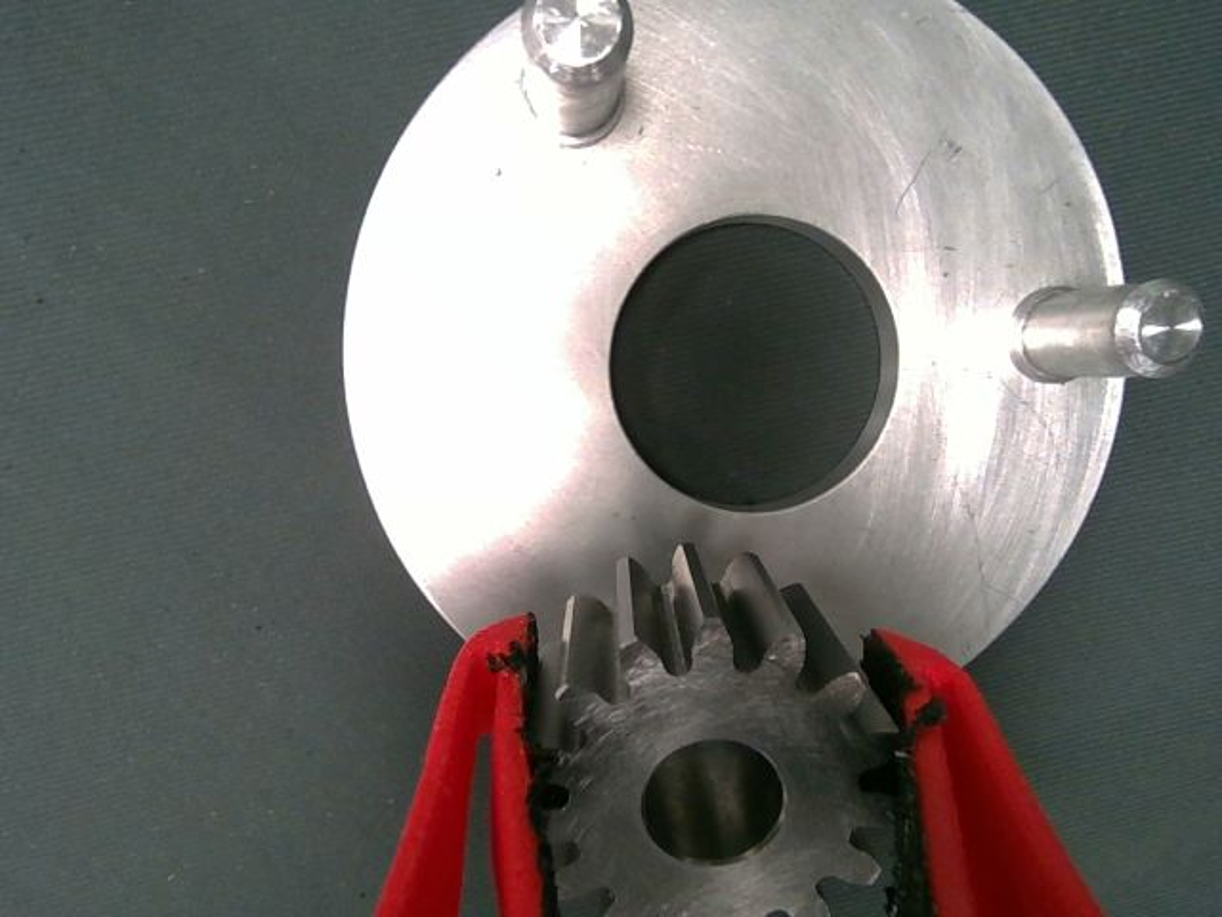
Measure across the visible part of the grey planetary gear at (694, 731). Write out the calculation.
Real span ≈ 3.6 cm
Edge pixels: (545, 731), (881, 731)
Span in the image = 881 - 545 = 336 px
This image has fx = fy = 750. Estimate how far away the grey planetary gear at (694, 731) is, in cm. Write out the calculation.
Depth = focal length · real span / span in the image = 750 · 3.6 / 336 = 8.0 cm
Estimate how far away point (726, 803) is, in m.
0.083
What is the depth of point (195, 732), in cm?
13.0
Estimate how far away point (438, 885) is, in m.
0.065
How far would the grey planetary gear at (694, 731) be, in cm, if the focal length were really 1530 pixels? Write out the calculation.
Depth = focal length · real span / span in the image = 1530 · 3.6 / 336 = 16.4 cm
